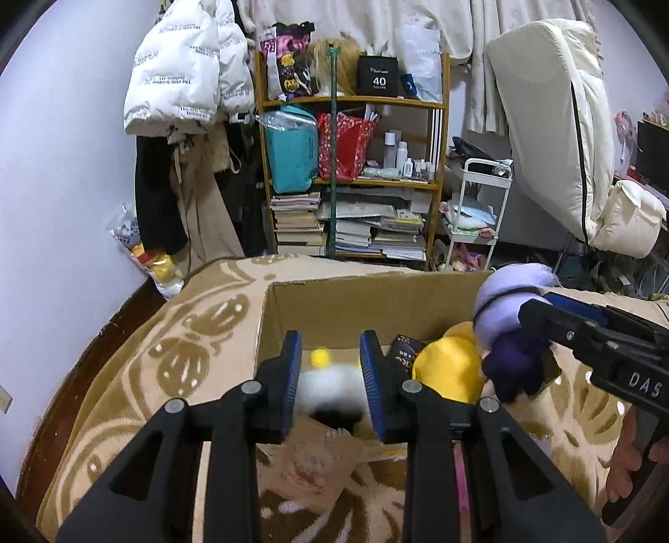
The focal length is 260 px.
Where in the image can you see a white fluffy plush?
[330, 389]

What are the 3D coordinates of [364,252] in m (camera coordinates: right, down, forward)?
(0.140, -0.085, 1.081)

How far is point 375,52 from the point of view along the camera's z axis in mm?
710

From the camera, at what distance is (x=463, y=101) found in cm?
87.9

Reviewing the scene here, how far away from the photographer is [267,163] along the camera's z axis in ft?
2.909

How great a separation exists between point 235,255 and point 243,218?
0.164m

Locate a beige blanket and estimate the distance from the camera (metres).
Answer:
(167, 354), 0.298 metres

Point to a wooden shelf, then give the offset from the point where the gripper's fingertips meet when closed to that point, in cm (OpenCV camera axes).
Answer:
(380, 182), offset (18.4, -37.1, 78.4)

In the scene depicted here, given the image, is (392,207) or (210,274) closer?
(210,274)

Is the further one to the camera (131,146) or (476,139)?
(476,139)

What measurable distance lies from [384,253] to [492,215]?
0.486m

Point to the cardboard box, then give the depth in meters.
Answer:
[334, 300], 0.249 meters

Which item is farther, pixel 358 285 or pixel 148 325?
pixel 148 325

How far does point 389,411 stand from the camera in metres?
0.069

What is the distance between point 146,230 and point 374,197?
0.912 metres

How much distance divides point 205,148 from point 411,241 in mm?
921

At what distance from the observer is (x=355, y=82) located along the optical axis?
2.481 ft

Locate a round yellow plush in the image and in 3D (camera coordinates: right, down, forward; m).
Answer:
(451, 368), at (0.102, 0.081, 0.190)

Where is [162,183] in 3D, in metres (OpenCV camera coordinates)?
(-0.589, -0.311, 0.720)

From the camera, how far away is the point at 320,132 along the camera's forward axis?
83.4cm

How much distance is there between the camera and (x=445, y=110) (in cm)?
71.1

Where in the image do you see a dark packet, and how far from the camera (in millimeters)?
(404, 353), 262 millimeters

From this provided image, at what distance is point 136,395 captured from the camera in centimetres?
23.9
